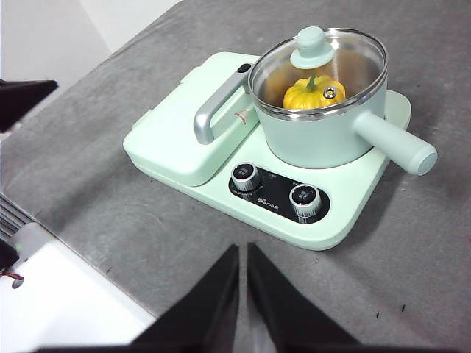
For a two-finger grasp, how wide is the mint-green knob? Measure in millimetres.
roughly 43 mm
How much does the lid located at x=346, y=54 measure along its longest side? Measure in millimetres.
Maybe 157 mm.
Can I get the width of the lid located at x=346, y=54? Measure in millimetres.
Around 102 mm across.
